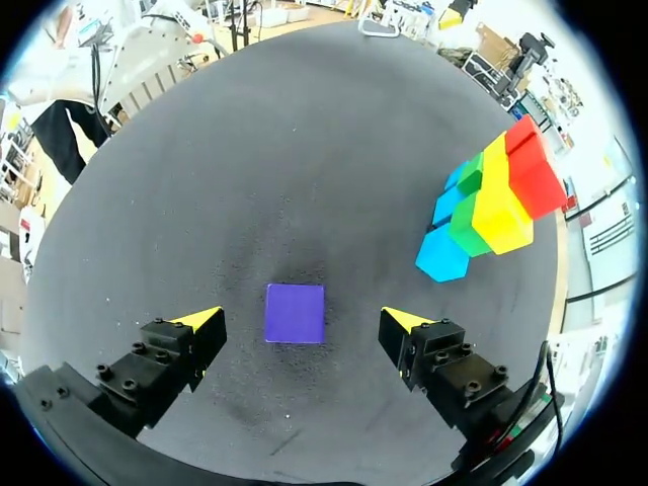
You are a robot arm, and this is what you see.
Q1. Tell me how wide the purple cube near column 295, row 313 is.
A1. 3cm.

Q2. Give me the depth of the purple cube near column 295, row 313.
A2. 10cm.

